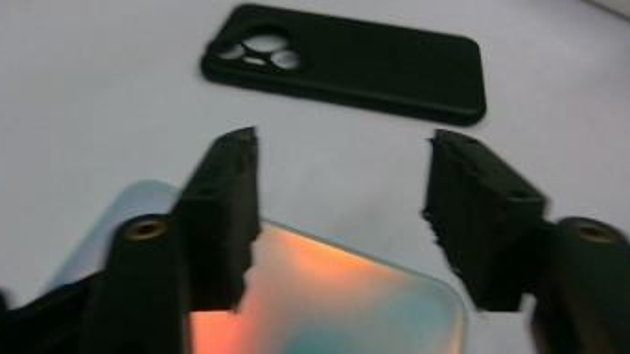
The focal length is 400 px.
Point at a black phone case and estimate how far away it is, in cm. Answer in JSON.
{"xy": [384, 69], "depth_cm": 23.4}
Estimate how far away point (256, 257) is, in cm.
16.4
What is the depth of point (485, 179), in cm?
8.1
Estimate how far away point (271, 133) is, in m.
0.209
